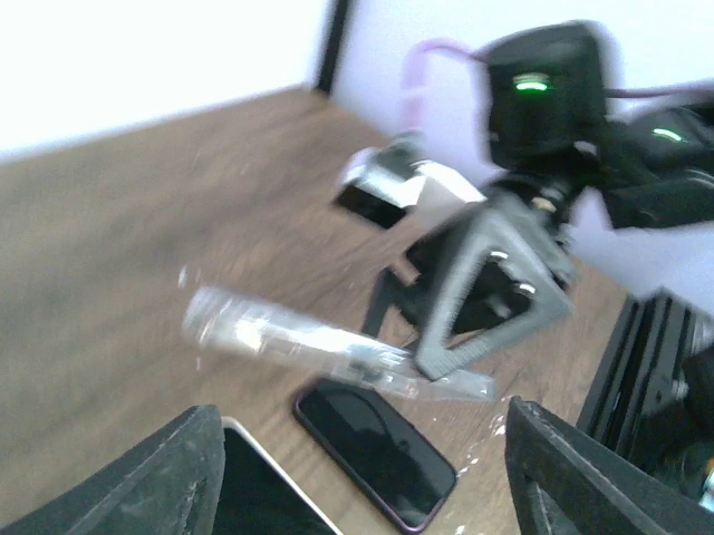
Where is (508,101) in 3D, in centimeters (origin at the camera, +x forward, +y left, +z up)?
(25.3, -8.5, 9.9)

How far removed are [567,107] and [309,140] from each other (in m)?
0.544

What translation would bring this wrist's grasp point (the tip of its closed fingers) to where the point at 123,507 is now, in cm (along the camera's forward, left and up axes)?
(-3.7, 3.3, 0.3)

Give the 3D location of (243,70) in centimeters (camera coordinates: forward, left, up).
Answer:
(74.4, 20.2, 34.4)

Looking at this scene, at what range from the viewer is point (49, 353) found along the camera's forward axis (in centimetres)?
37.4

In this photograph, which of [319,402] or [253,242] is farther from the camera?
[253,242]

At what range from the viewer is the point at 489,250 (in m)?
0.208

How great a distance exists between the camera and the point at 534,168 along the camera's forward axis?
0.913 ft

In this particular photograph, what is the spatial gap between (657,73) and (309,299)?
555 mm

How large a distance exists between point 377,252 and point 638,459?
37.1 centimetres

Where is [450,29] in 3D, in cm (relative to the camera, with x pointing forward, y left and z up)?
(72.1, -14.7, 40.3)

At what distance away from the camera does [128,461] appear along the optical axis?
0.067m

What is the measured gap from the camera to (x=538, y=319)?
0.682 feet

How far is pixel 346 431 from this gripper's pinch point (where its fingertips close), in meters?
0.312

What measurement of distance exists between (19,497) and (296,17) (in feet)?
2.523

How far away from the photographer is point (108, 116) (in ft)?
1.982

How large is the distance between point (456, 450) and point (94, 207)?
1.575ft

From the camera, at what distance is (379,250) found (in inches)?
23.08

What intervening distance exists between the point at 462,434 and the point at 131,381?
1.014 ft

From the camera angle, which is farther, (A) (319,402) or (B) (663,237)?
(B) (663,237)

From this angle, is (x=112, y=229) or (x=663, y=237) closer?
(x=112, y=229)

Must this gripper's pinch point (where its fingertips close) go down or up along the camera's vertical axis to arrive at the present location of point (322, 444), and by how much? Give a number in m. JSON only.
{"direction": "down", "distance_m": 0.115}

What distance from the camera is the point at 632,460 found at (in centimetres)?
44.7

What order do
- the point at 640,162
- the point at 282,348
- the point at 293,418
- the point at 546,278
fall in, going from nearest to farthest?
the point at 282,348 < the point at 546,278 < the point at 640,162 < the point at 293,418

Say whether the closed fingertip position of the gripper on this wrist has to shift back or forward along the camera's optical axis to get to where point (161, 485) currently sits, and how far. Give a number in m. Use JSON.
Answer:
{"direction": "back", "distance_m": 0.027}

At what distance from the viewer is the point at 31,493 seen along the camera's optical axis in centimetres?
30.3

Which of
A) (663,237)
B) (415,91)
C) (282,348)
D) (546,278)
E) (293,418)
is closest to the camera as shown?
(282,348)
